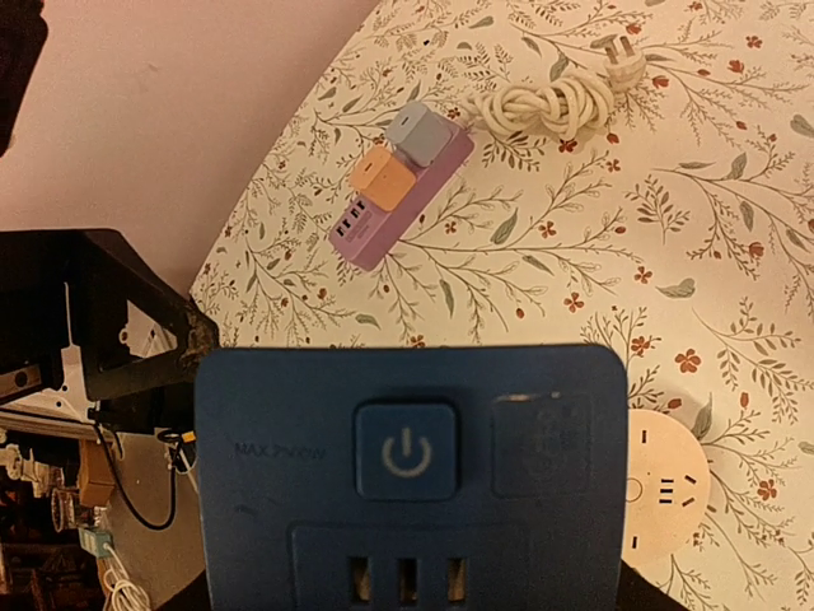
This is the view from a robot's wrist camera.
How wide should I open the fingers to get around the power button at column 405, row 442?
12 millimetres

